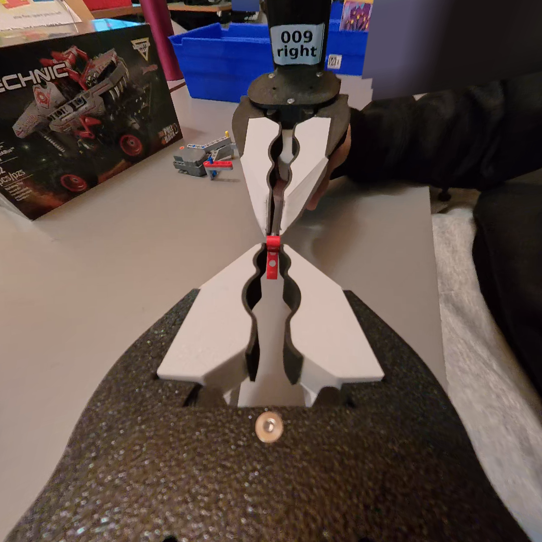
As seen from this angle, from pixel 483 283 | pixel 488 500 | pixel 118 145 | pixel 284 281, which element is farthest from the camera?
pixel 118 145

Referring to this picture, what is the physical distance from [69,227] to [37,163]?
78 millimetres

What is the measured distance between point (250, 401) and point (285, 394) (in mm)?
25

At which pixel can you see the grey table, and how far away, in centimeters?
[117, 264], 23.4 centimeters

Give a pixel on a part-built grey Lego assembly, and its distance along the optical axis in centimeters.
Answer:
(202, 158), 31.8 centimeters

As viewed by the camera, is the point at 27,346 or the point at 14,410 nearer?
the point at 14,410

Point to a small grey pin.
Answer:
(274, 233)

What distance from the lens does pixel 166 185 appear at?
320 millimetres

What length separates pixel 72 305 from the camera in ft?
0.67

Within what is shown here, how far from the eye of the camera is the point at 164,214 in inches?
11.06

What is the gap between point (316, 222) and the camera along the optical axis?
0.27 metres

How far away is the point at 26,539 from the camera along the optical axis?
0.04 meters

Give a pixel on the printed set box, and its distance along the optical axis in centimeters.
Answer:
(73, 117), 27.0 centimeters

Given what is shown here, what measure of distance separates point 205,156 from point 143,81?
0.445ft

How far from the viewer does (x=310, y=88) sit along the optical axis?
0.596ft

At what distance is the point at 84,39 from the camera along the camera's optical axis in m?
0.25

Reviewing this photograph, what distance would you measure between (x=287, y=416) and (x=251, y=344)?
25mm

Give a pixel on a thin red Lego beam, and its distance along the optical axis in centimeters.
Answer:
(272, 264), 14.3 centimeters

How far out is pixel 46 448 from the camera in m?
0.14

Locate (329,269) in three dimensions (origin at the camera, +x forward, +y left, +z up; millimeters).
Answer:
(225, -58, 1)

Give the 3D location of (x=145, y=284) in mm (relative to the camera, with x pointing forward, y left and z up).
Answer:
(217, 120, -13)

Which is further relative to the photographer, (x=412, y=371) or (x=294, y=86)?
(x=294, y=86)
